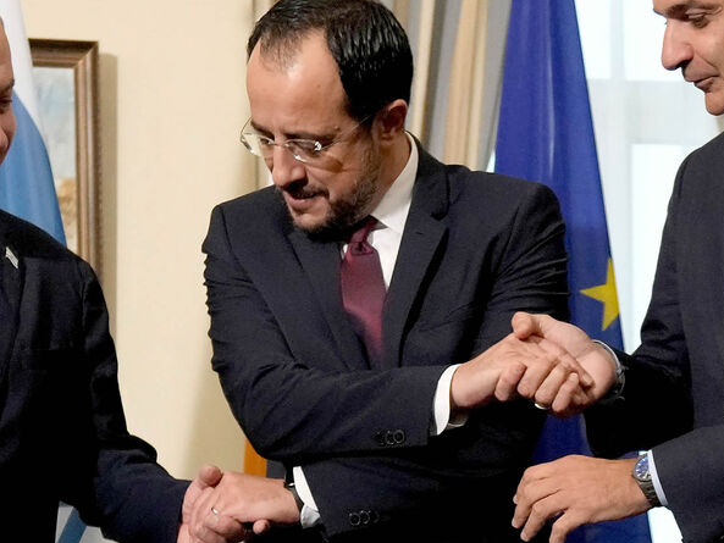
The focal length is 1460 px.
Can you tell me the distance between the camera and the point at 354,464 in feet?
7.69

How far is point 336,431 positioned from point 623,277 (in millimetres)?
2376

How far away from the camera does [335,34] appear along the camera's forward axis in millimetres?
2553

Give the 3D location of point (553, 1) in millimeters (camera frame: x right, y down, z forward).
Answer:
(532, -748, 4037)

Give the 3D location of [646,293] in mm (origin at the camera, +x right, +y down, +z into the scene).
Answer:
(894, 69, 4558)

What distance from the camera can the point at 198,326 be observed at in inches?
168

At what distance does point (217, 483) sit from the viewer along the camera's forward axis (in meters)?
2.49

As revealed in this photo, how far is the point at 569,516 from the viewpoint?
218 cm

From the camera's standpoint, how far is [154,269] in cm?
425

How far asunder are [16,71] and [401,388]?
1948mm

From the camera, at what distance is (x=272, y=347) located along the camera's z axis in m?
2.53

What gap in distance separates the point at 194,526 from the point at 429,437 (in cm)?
45

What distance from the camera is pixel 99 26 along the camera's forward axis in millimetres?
4259

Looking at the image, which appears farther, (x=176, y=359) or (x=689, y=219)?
(x=176, y=359)

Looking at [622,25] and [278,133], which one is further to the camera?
[622,25]

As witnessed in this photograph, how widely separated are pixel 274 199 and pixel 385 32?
1.22ft

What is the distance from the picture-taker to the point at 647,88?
4.63 meters

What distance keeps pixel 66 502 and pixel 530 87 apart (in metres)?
1.95

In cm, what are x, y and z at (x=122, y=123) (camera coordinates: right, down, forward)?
(-69, -43, 426)

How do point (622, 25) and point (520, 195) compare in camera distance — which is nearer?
point (520, 195)

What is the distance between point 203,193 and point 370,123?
1.76m
